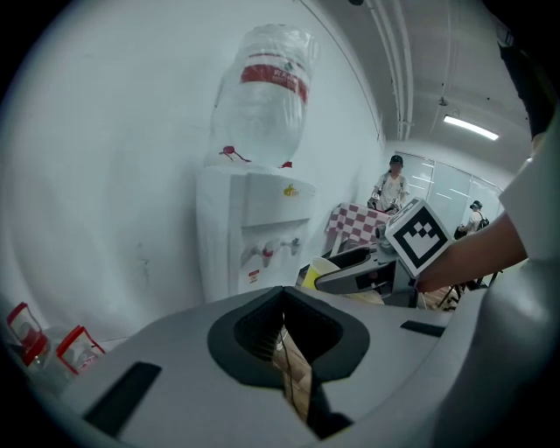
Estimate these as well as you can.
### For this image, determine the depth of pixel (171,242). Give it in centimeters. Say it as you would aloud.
Thirty-seven centimetres.

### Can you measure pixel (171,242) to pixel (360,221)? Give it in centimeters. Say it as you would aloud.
One hundred twenty-three centimetres.

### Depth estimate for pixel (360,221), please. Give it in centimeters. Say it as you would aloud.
One hundred one centimetres.

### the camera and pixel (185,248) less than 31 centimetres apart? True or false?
False.

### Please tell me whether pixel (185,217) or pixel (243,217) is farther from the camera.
Pixel (185,217).

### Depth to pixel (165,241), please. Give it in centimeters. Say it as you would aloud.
Thirty-five centimetres.

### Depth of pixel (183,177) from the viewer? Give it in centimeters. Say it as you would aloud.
Thirty-four centimetres.

